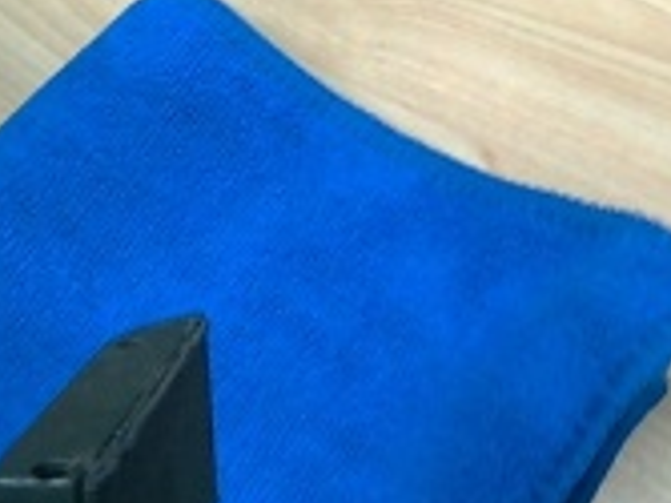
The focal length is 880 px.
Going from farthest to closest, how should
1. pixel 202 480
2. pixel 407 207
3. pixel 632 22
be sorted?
pixel 632 22 → pixel 407 207 → pixel 202 480

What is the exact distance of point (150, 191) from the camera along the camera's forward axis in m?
0.180

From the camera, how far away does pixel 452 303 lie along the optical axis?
0.519 ft

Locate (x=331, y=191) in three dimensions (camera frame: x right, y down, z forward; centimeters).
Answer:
(0.0, -1.2, 17.5)

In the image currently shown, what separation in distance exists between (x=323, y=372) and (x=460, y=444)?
0.095ft

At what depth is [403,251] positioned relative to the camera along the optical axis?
0.545ft

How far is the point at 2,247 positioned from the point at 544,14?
0.131 meters

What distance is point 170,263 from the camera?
17.4 cm

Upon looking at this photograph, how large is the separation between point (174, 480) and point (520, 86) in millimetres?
140

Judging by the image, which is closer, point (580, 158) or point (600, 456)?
point (600, 456)

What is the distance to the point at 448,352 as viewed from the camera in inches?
6.08

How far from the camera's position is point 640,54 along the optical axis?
0.198m

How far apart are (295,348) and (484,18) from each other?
97mm

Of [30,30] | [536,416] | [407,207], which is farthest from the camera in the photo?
[30,30]

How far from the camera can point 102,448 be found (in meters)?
0.071

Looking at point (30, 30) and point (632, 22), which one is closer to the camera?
point (632, 22)

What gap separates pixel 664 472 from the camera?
149 mm

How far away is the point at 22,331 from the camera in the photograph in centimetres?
17.0

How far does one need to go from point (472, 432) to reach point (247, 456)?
40 mm

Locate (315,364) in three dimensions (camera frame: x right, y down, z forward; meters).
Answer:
(-0.003, 0.021, 0.161)

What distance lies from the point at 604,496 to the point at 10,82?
16.4 centimetres

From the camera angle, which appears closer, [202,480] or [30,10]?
[202,480]

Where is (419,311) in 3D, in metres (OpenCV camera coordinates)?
(0.016, 0.011, 0.160)
